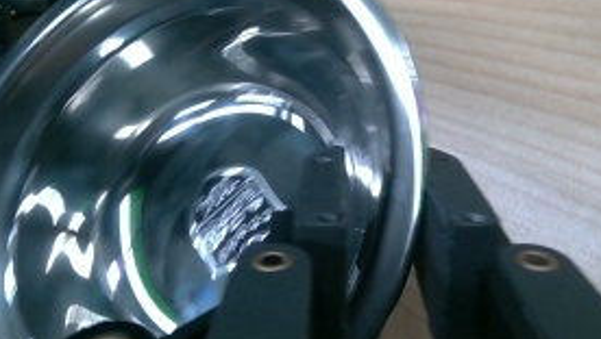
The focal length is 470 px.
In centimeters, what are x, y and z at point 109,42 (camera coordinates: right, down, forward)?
(-6.6, -4.5, 17.0)

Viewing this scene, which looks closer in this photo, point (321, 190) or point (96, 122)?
point (321, 190)

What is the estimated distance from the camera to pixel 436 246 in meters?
0.079

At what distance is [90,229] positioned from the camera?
17.2 cm

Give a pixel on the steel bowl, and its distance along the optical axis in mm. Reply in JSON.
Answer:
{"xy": [160, 168], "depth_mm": 175}

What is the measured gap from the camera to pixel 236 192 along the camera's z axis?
0.523ft

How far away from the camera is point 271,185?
0.154 metres

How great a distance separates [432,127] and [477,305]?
0.249ft

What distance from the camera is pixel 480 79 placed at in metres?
0.140

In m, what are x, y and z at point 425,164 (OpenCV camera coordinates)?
(0.024, -0.001, 0.087)

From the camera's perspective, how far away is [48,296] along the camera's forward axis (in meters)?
0.157

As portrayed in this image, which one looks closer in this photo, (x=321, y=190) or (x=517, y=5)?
(x=321, y=190)

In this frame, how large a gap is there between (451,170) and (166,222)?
11.0 centimetres

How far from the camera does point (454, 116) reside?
0.139 m

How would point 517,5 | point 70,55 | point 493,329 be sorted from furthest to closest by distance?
point 70,55, point 517,5, point 493,329

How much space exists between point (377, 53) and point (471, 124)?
0.053m

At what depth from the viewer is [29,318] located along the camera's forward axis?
0.150 m

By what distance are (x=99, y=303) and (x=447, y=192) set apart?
127 mm
